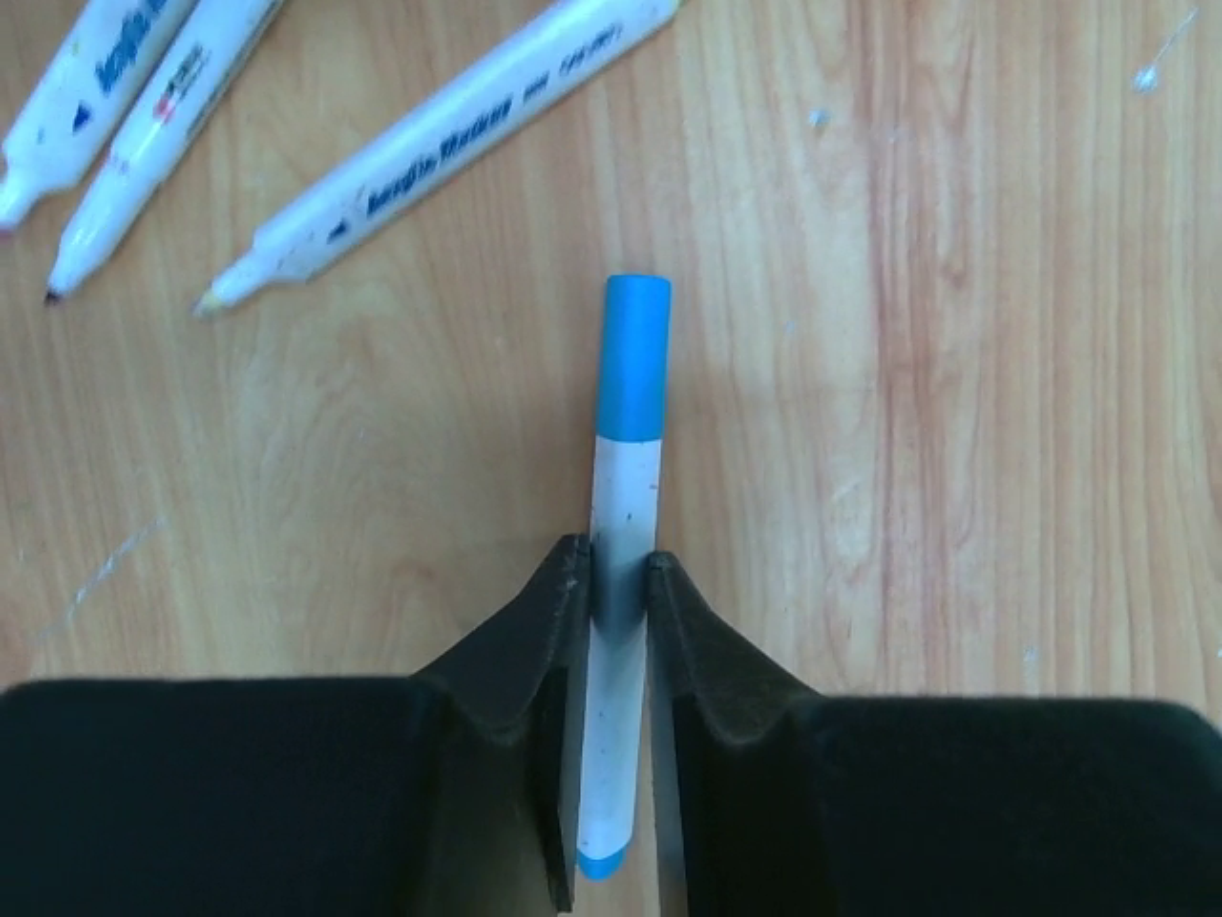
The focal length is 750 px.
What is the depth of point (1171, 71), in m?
0.13
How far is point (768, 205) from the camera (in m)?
0.14
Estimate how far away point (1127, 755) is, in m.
0.03
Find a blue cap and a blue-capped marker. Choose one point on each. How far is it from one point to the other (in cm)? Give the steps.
Blue cap: pixel (634, 316), depth ≈ 13.4 cm
Blue-capped marker: pixel (631, 421), depth ≈ 13.7 cm
Difference across the image ≈ 1.9 cm
Depth difference = 13.7 - 13.4 = 0.3 cm
Total distance = √(difference across the image² + depth difference²) = √(1.9² + 0.3²) = 1.9 cm
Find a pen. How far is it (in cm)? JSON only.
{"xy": [575, 37], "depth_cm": 13.0}
